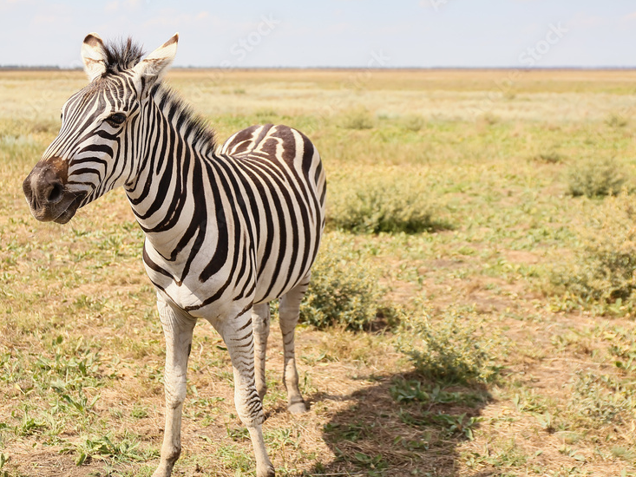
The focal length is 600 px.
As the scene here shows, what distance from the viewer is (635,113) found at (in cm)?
3250

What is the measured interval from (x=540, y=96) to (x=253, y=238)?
54.1 meters

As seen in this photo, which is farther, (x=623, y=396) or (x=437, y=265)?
(x=437, y=265)

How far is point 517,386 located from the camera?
17.8ft

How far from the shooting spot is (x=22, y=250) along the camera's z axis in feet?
26.6

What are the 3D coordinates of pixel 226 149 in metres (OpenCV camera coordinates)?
(-0.84, -0.82, 5.44)

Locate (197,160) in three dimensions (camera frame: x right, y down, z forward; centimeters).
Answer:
(-71, -46, 347)

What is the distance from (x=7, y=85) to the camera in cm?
6166

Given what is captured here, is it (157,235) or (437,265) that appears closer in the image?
(157,235)

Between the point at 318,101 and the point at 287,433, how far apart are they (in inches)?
1724

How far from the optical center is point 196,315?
3496 millimetres

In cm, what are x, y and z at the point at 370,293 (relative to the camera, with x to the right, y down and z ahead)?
(58, 61, 665)

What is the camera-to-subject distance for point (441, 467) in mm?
4278

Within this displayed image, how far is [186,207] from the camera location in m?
3.27

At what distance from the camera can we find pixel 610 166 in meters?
13.0

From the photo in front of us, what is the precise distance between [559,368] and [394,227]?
487cm

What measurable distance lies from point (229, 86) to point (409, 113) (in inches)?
1518

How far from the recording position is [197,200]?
3345 mm

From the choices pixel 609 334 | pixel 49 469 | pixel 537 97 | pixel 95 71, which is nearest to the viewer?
pixel 95 71

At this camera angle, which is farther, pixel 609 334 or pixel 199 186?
pixel 609 334

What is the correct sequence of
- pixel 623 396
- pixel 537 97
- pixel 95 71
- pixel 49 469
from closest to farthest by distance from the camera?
pixel 95 71
pixel 49 469
pixel 623 396
pixel 537 97

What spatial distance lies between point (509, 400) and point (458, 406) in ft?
1.50

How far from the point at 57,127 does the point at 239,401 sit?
59.1 feet
